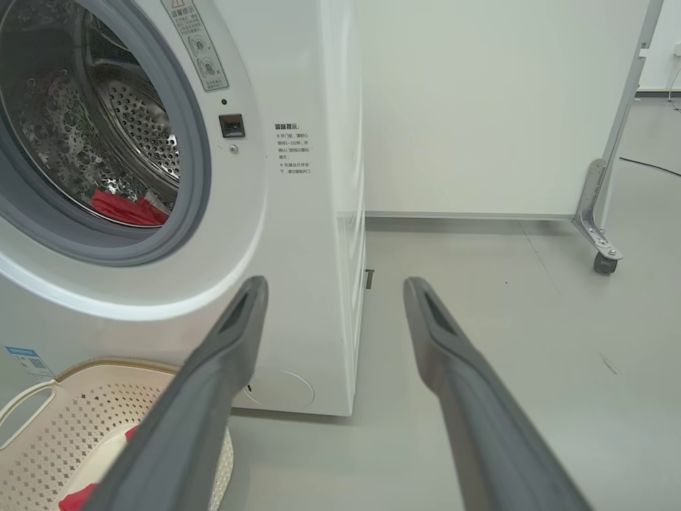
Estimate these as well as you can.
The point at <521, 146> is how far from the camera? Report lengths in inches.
Roughly 32.4 in
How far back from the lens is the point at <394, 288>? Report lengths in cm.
Roughly 79.2 cm
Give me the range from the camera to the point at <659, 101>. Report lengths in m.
Roughly 2.116 m
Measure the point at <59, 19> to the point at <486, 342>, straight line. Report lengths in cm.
Roughly 90.2 cm
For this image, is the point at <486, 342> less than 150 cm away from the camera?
Yes
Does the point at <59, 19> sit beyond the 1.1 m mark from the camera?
No
